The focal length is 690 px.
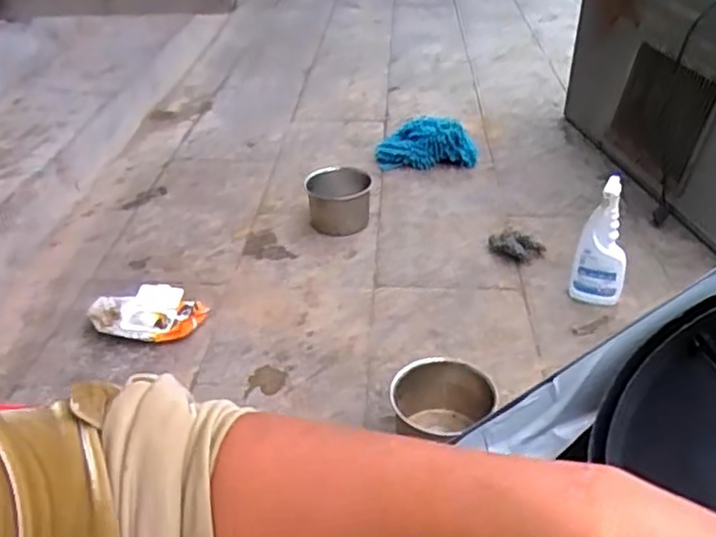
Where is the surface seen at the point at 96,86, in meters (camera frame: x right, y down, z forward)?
(-0.729, -0.507, 1.932)

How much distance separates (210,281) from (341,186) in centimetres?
37.8

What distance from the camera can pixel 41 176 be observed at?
4.933 ft

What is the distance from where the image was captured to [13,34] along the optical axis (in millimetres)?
2101

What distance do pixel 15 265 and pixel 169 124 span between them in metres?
0.79

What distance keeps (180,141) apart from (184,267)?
724 millimetres

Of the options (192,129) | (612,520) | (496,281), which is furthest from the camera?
(192,129)

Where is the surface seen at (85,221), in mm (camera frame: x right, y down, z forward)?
(-647, -112, 1646)

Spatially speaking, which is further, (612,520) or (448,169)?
(448,169)

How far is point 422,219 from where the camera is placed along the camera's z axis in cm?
164.8

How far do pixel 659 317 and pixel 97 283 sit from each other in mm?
1260

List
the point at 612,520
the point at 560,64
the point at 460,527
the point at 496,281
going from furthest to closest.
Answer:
the point at 560,64 → the point at 496,281 → the point at 460,527 → the point at 612,520

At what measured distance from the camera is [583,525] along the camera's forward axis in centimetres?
18.6

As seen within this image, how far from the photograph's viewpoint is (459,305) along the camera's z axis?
1315mm

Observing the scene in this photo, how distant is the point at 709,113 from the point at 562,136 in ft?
1.94

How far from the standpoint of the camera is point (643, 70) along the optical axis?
1842 mm

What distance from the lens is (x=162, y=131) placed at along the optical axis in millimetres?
2040

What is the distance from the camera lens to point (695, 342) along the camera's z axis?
0.37 meters

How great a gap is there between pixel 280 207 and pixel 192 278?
0.34m

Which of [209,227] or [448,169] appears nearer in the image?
[209,227]

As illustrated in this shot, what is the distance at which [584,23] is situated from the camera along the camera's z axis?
2.00m

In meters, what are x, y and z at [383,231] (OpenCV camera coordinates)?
(0.056, -0.083, 1.549)

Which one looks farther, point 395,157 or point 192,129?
point 192,129
